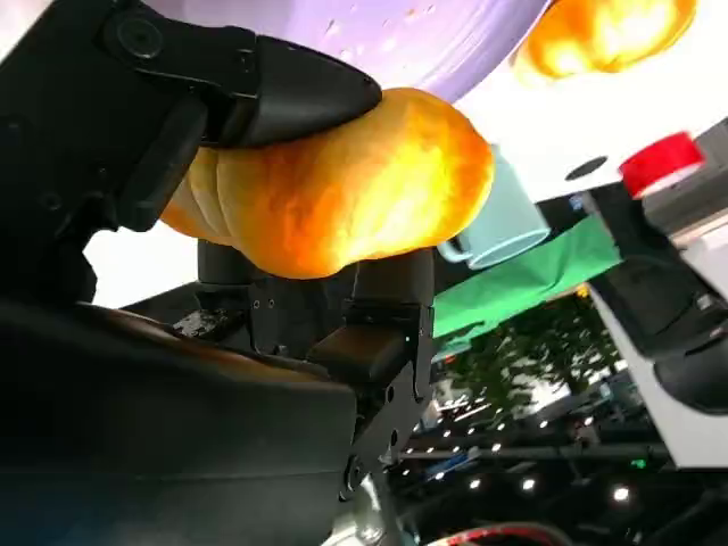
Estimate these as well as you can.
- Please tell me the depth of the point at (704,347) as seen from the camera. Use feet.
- The point at (704,347) sits about 4 ft away.
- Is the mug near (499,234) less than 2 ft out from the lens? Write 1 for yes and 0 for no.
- 1
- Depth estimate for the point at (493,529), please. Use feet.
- Close to 16 ft.
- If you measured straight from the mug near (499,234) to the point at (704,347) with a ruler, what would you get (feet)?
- Roughly 4 ft in a straight line.
